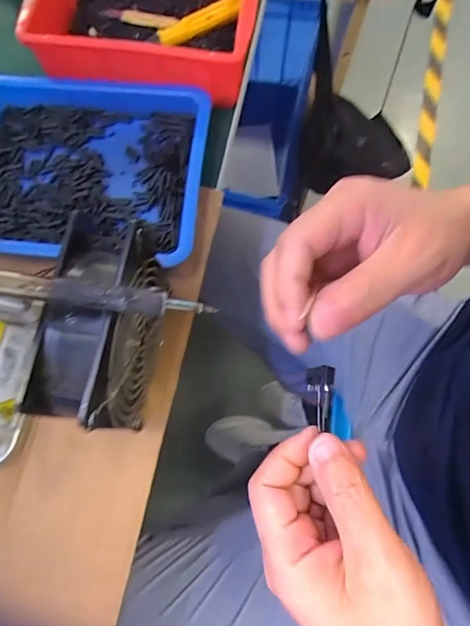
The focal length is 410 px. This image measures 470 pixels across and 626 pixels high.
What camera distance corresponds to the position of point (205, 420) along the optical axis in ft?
3.254

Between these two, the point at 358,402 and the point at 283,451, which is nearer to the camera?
the point at 283,451

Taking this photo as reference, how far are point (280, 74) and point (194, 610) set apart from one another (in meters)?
1.281

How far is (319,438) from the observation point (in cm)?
21.9

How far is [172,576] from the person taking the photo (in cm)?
42.8

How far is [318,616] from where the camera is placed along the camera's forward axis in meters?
0.182

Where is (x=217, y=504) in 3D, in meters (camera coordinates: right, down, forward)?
(-0.027, 0.284, 0.590)

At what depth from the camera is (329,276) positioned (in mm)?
256

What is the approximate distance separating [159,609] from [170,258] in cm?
35.8

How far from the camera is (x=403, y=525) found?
0.429 meters

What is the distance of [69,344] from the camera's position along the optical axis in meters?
0.214

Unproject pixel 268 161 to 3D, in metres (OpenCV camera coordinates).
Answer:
(0.087, -0.407, 1.134)

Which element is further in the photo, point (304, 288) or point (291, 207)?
point (291, 207)

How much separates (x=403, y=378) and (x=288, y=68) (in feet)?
3.492

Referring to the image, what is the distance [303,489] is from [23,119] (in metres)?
0.395

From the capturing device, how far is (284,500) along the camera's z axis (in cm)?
21.5

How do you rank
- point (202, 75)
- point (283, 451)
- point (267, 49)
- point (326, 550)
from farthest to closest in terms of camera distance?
point (267, 49) > point (202, 75) > point (283, 451) > point (326, 550)

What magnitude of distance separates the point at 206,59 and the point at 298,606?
14.88 inches

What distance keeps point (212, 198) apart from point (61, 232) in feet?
0.440

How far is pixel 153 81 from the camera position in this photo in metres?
0.370

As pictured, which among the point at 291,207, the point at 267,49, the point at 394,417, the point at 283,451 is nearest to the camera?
the point at 283,451

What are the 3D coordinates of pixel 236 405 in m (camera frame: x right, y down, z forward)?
(0.003, 0.230, 1.000)
